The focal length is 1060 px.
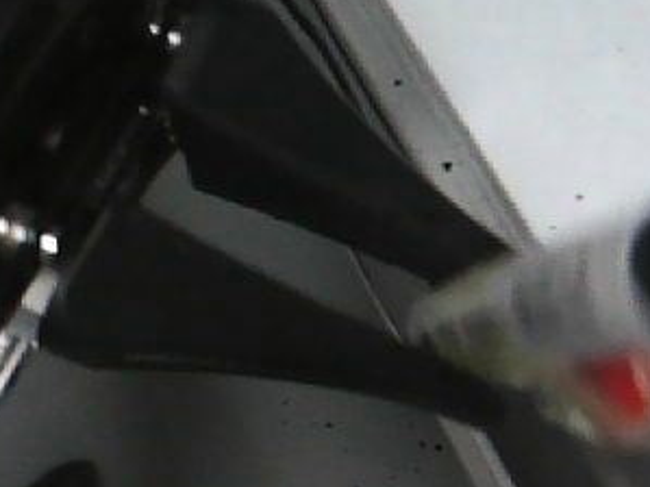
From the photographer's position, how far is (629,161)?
0.27m

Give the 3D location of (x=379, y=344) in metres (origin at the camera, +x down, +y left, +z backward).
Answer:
(0.015, -0.008, -0.161)

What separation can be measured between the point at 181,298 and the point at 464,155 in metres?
0.16

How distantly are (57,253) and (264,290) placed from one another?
0.03 meters

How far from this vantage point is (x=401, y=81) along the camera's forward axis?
32.0 cm

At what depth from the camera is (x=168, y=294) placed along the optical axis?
0.503ft

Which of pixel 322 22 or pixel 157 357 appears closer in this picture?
pixel 157 357

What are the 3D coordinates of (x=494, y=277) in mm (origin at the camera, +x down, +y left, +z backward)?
(5, -23, -146)

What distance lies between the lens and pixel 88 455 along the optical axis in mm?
1277

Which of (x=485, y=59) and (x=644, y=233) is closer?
(x=644, y=233)

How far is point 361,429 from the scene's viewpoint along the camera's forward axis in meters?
1.16

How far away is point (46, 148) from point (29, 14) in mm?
23

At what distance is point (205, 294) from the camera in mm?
155

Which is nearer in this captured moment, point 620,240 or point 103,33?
point 620,240

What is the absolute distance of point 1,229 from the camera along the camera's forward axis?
0.15 m

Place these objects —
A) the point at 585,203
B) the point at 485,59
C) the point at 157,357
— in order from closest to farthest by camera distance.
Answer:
the point at 157,357 → the point at 585,203 → the point at 485,59

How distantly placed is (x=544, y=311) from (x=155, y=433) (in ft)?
3.83

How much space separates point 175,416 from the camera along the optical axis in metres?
1.25

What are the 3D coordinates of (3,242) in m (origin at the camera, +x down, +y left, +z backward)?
(0.000, 0.044, -0.153)

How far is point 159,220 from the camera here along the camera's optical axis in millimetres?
153

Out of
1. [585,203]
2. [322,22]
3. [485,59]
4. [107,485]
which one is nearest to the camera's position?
[585,203]

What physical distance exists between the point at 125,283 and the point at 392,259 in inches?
1.71
